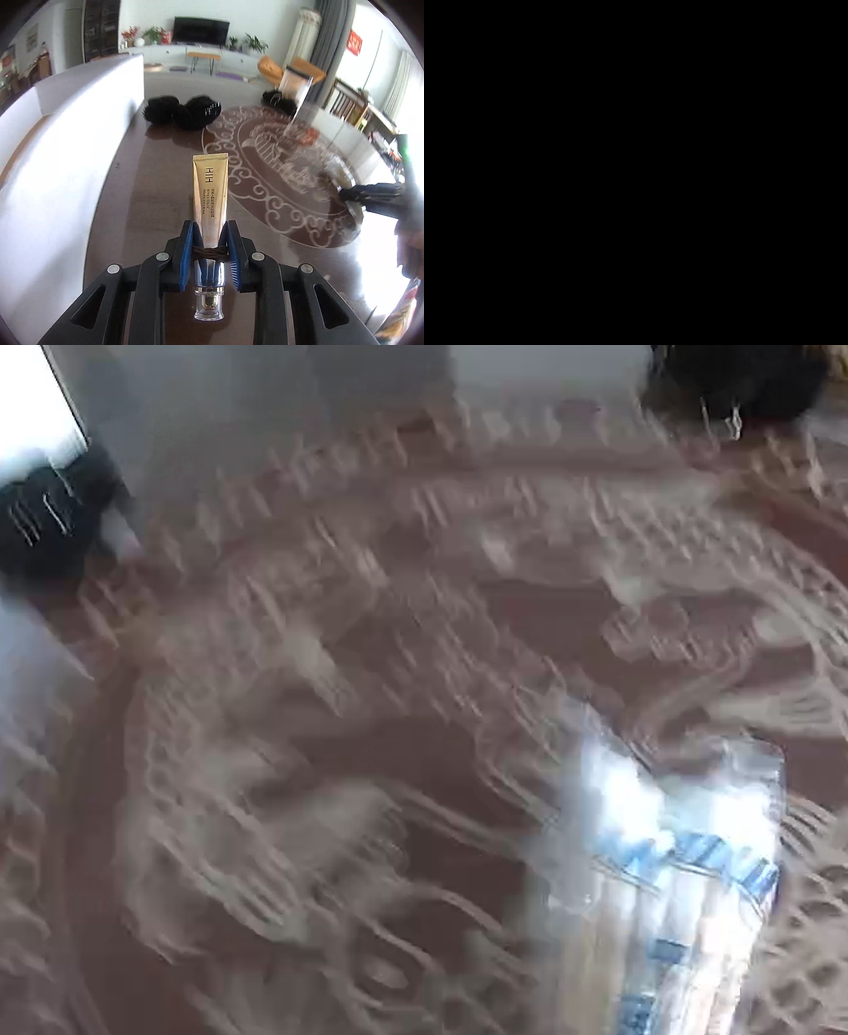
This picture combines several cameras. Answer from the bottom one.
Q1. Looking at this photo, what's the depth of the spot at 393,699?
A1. Estimated at 18.2 centimeters.

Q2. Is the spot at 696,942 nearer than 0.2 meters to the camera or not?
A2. yes

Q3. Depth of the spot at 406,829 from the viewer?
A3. The camera is 15.5 centimeters from the spot at 406,829.

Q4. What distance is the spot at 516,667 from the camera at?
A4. It's 17.9 centimeters away.

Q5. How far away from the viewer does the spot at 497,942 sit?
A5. Looks like 13.3 centimeters.

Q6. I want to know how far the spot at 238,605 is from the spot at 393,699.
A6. I get 7.1 centimeters.

